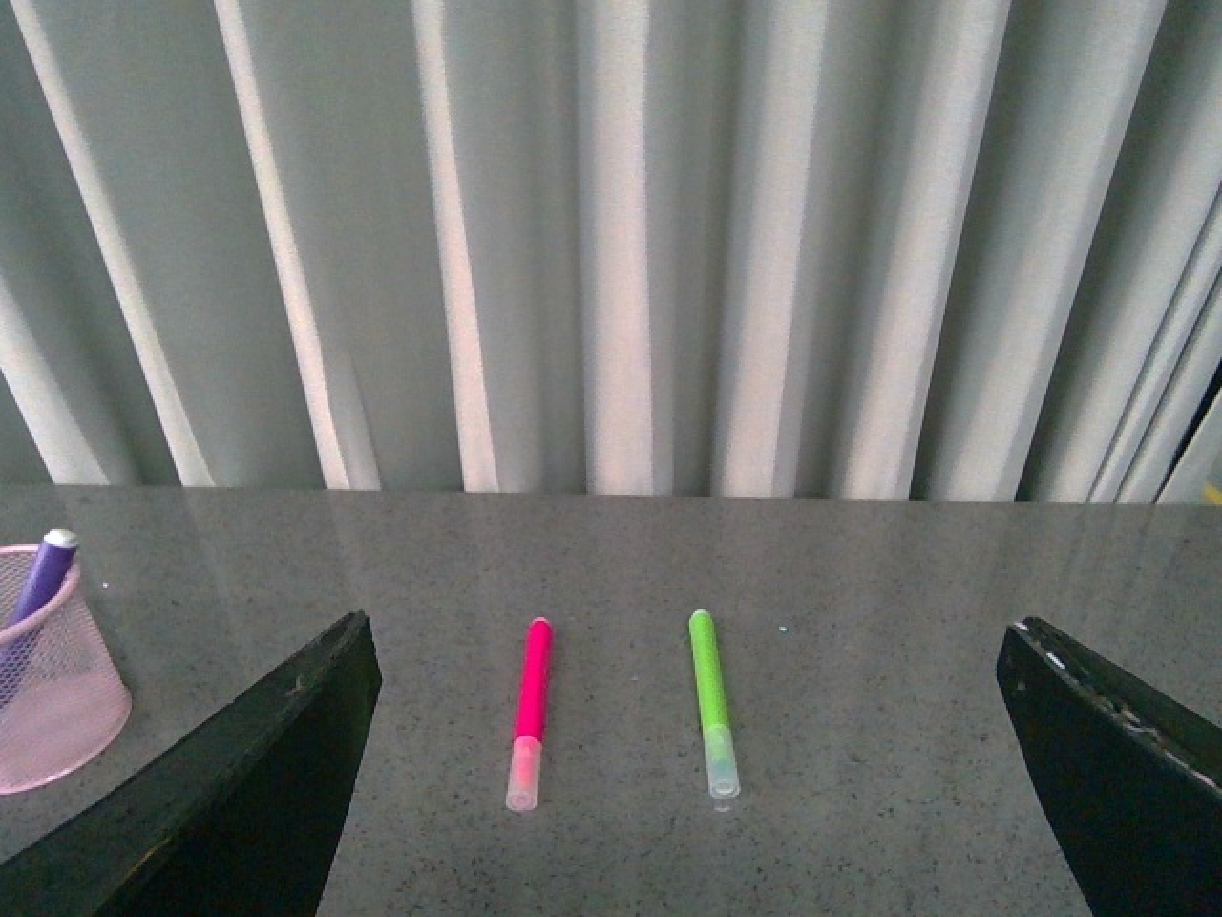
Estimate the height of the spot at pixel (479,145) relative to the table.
288 mm.
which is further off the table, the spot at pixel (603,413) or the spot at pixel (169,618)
The spot at pixel (603,413).
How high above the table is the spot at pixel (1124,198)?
253 mm.
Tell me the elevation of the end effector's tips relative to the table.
270 mm.
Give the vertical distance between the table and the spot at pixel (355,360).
120 mm.
